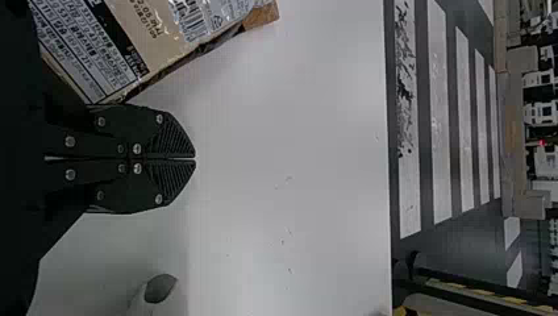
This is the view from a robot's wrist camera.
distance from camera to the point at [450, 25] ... 10.8 ft
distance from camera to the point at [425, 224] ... 8.2 ft
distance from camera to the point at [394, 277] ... 6.5 ft
